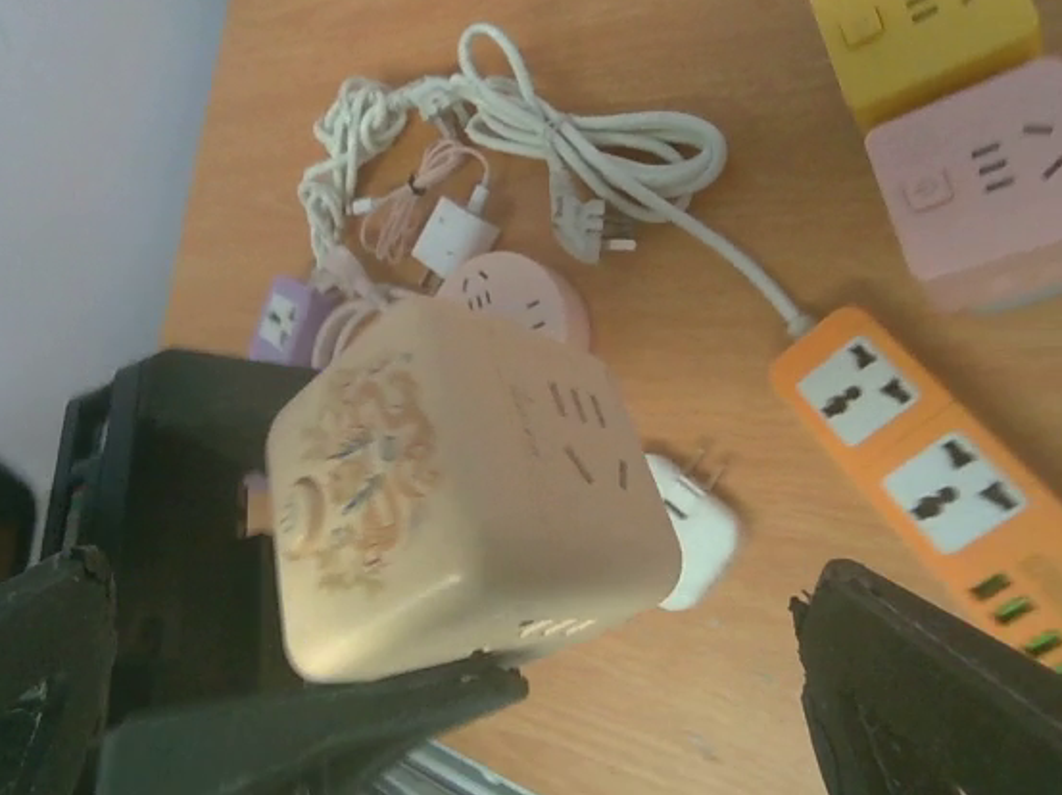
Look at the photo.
### An arm moving in from the image's left side grabs the first object it reaches horizontally. Which is it, the beige cube plug @ (463, 494) or the pink socket cube @ (970, 168)?
The beige cube plug.

### If an editor dragged the two together until they overlapped, respecting occlusion by depth, which of the round pink socket @ (509, 287) or the yellow cube @ (928, 10) would stay fully visible?
The yellow cube.

### To keep the round pink socket @ (509, 287) from colliding with the pink socket cube @ (970, 168), which sideways direction in the image should it not be moved, left or right?
Right.

### With y pointing up, when moving the mouse from the round pink socket @ (509, 287) to the beige cube plug @ (463, 494), is the vertical offset positive or negative?
Negative.

### If the yellow cube @ (928, 10) were shoved straight toward the round pink socket @ (509, 287), which way would it slide in the camera's view, left or right?
Left.

### Would the pink socket cube @ (970, 168) need a longer hook than the beige cube plug @ (463, 494) to pull it in to the camera?
Yes.

